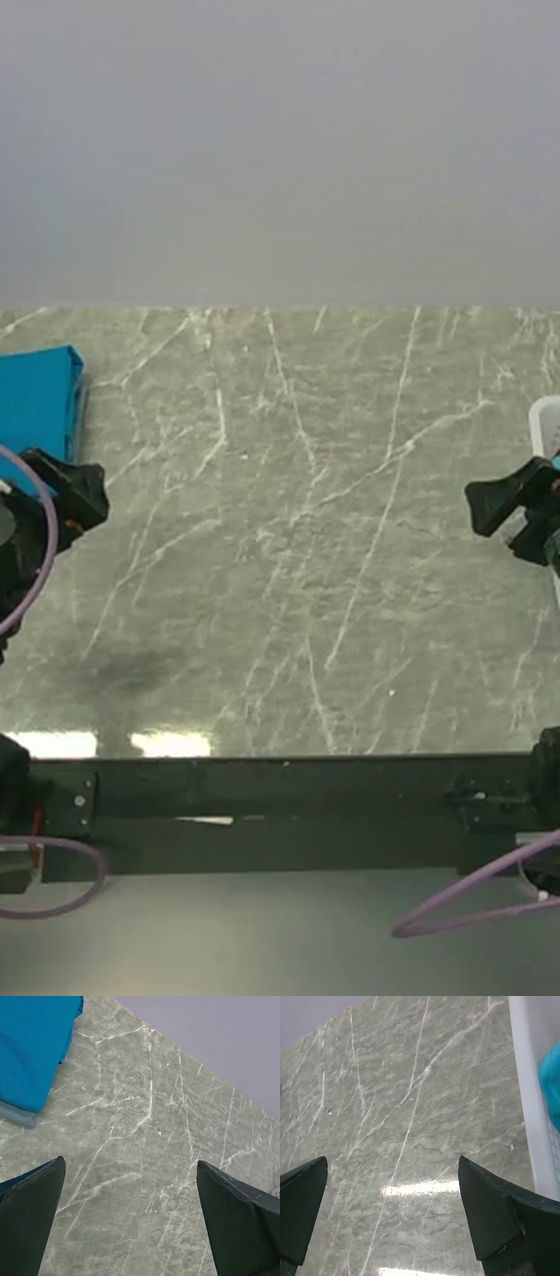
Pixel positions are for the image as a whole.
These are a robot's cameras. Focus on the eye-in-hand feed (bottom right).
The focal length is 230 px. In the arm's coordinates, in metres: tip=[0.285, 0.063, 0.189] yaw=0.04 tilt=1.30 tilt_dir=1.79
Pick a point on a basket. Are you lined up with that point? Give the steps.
Basket: pixel (530, 1083)
Spot straight below the gripper: (475, 1192)
Offset right in the image ≈ 0.086 m
Offset up in the image ≈ 0.071 m
Image right, in the arm's axes = (cos(yaw), sin(yaw)) = (cos(0.04), sin(0.04)) = (0.999, 0.040)
Image up, in the arm's axes = (-sin(yaw), cos(yaw)) = (-0.040, 0.999)
Move = offset right × image right + offset up × image up = 0.086 × (0.999, 0.040) + 0.071 × (-0.040, 0.999) = (0.083, 0.074) m
Goal = tip + move = (0.285, 0.063) + (0.083, 0.074) = (0.368, 0.137) m
Length of the move = √(0.083² + 0.074²) = 0.111 m
Lined up (within 0.02 m)? 0.111 ≥ 0.02, so no
